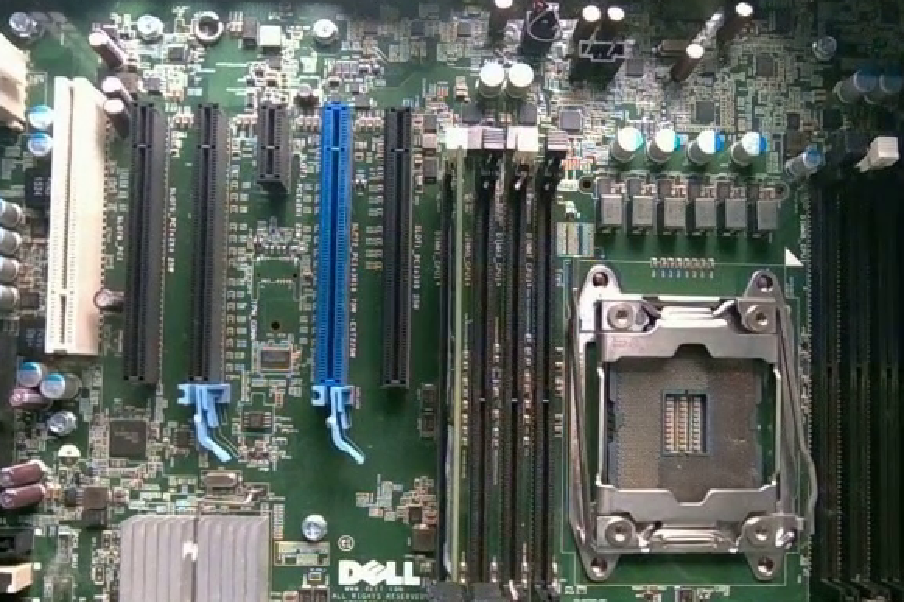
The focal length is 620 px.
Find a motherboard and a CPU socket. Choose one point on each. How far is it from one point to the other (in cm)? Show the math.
Motherboard: pixel (394, 299), depth ≈ 20.0 cm
CPU socket: pixel (683, 394), depth ≈ 20.3 cm
Offset in the image plane ≈ 10.1 cm
Depth offset = 20.3 - 20.0 = 0.3 cm
Total distance = √(offset in the image plane² + depth offset²) = √(10.1² + 0.3²) = 10.1 cm
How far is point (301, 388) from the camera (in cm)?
20.3
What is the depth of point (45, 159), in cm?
19.6
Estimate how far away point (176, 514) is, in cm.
20.1
